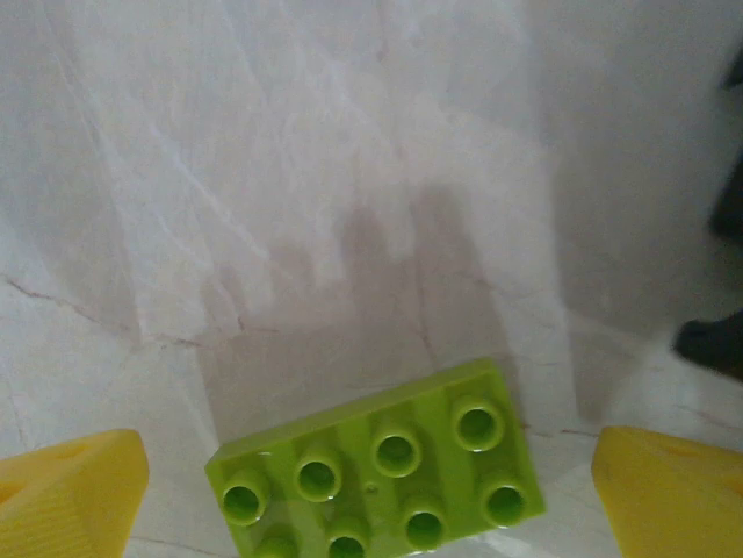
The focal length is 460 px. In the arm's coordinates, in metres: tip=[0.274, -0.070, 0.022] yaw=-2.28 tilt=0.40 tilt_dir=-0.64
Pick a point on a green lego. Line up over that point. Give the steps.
Green lego: pixel (419, 465)
Going straight down, the gripper lands at: (368, 453)
Offset right in the picture ≈ 0.010 m
Offset up in the picture ≈ -0.001 m
Picture right, in the arm's axes = (cos(yaw), sin(yaw)) = (cos(-2.28), sin(-2.28)) = (-0.651, -0.759)
Picture up, in the arm's axes = (-sin(yaw), cos(yaw)) = (0.759, -0.651)
Move = offset right × picture right + offset up × picture up = 0.010 × (-0.651, -0.759) + (-0.001) × (0.759, -0.651) = (-0.007, -0.007) m
Target = tip + move = (0.274, -0.070) + (-0.007, -0.007) = (0.267, -0.077) m
Length of the move = √((-0.007)² + (-0.007)²) = 0.010 m
Lined up to begin with (within 0.02 m)? 0.010 < 0.02, so yes
